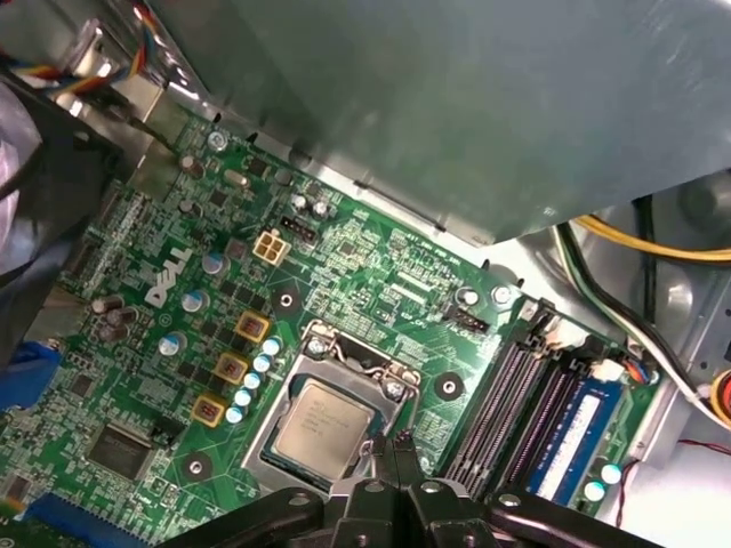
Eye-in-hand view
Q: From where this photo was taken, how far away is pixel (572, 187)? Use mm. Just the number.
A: 103
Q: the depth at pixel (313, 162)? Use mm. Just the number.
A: 195
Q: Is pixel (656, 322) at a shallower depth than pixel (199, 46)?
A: No.
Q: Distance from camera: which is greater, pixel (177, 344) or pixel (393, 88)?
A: pixel (177, 344)
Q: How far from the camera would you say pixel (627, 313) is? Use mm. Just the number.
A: 189
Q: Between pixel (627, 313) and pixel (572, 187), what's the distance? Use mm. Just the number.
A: 111
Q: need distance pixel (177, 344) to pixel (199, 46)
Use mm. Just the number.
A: 105
